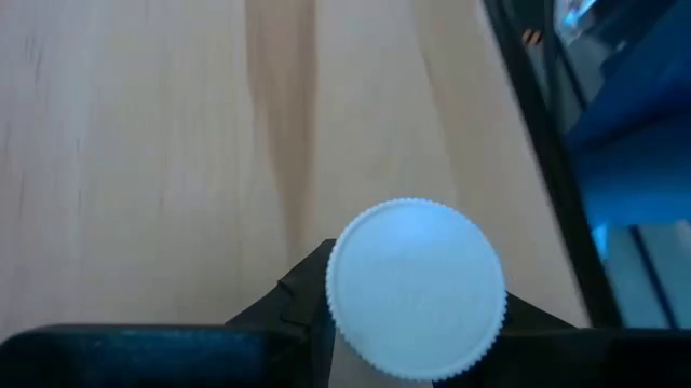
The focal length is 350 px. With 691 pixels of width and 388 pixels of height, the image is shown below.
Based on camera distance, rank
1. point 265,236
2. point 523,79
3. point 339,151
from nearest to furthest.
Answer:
point 265,236, point 339,151, point 523,79

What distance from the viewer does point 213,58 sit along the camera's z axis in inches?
5.22

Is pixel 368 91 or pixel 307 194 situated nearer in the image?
pixel 307 194

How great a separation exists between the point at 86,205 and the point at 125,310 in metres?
0.034

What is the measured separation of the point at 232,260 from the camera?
0.368 feet

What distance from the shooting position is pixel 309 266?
0.084 m

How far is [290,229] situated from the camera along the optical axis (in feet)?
0.399

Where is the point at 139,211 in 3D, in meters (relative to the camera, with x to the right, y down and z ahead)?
(-0.064, 0.005, 0.108)

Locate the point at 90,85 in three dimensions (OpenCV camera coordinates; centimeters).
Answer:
(-8.6, -3.7, 11.5)

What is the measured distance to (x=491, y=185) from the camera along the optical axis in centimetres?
16.1

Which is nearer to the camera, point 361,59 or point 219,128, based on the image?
point 219,128

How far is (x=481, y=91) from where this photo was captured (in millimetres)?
176

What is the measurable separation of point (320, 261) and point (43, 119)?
9.9cm

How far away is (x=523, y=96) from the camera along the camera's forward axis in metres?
0.183

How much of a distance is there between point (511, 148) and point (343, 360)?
0.418ft

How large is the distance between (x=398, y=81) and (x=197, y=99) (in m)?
0.088

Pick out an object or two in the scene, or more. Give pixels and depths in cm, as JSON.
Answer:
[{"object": "white-capped bottle", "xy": [416, 290], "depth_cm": 5.6}]

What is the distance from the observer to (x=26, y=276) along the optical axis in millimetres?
94
